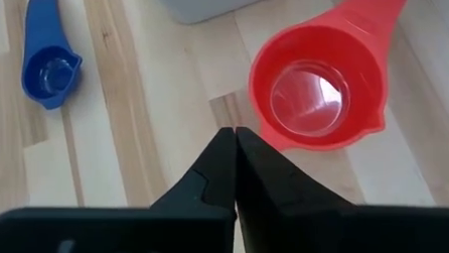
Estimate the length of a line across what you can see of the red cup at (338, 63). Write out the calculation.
Physical size ≈ 7.8 cm
Edges: (262, 49), (386, 72)
Apparent size = √((386 - 262)² + (72 - 49)²) = 126 px
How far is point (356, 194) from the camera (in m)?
0.238
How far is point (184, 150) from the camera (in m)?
0.270
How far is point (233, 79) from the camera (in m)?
0.278
